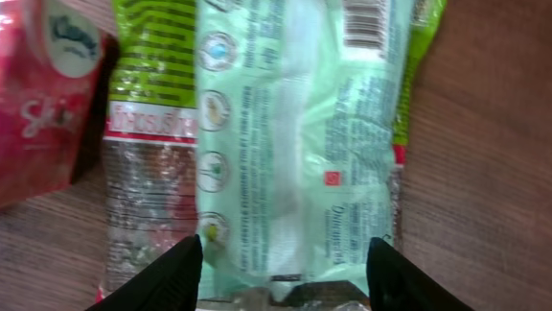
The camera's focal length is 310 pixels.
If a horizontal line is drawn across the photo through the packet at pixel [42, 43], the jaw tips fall below it.
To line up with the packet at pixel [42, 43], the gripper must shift left.
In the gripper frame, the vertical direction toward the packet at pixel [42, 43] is up.
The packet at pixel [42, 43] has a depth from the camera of 10.0 centimeters.
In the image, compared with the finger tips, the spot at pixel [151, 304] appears lower.
